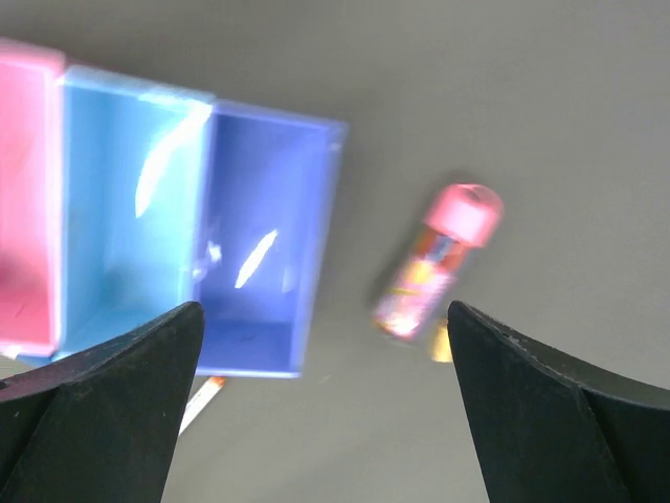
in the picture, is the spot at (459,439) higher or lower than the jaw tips lower
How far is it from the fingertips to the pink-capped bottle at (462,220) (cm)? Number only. 18
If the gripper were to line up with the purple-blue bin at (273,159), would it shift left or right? left
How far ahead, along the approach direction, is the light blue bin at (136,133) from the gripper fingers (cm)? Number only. 17
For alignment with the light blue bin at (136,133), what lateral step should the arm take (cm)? left 13
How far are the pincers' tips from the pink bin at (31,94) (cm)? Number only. 26
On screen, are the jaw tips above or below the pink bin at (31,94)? below
